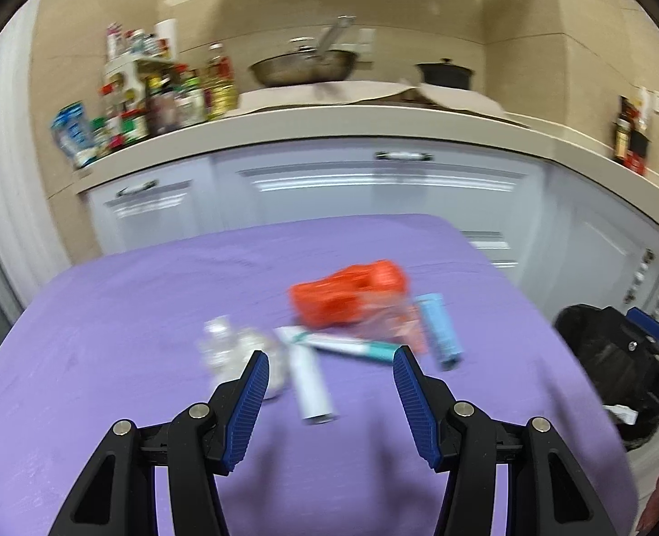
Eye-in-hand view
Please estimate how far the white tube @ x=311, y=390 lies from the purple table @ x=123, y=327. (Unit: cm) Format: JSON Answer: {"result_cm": 22.8}
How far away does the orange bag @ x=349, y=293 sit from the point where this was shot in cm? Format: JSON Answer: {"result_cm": 20.8}
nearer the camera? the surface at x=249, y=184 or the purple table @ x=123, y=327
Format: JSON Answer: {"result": "purple table @ x=123, y=327"}
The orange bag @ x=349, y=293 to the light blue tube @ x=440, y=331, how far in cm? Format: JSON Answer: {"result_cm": 7.8}
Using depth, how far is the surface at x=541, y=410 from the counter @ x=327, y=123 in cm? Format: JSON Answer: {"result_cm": 52.8}
